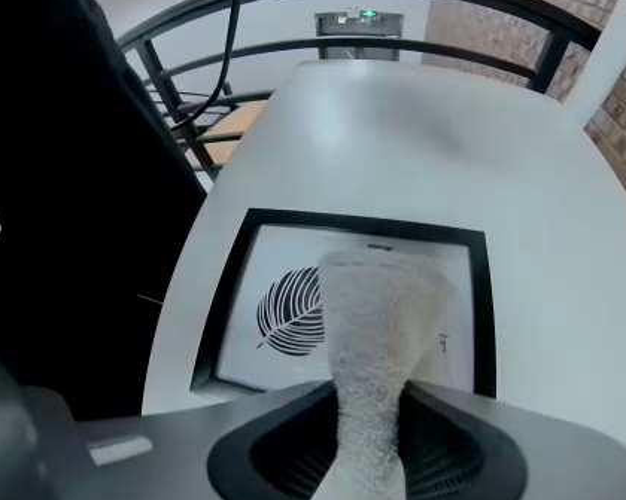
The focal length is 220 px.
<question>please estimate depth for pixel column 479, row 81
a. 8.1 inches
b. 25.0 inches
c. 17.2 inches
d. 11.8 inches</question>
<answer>d</answer>
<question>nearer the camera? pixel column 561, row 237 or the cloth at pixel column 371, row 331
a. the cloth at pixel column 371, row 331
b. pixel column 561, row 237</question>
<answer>a</answer>
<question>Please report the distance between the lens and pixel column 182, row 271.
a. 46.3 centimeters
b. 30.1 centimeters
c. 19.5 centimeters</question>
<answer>c</answer>
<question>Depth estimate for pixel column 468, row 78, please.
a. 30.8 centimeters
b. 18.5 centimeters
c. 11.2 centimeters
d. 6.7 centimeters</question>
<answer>a</answer>
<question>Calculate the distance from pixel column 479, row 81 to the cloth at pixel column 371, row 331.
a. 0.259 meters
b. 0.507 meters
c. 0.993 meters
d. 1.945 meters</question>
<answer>b</answer>
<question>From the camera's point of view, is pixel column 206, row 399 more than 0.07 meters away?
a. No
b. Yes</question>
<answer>b</answer>
